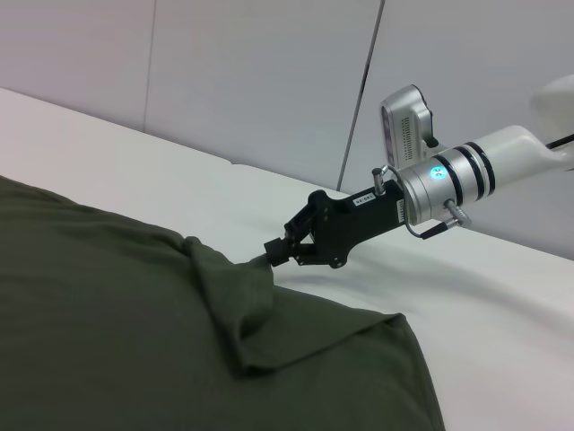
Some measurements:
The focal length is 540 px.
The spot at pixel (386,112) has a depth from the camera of 21in.
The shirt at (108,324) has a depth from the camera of 16in.
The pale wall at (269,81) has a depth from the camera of 33in.
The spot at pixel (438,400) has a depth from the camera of 16in.
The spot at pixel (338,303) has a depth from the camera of 20in.
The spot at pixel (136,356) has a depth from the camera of 15in.
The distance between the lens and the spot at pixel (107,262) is 20in.
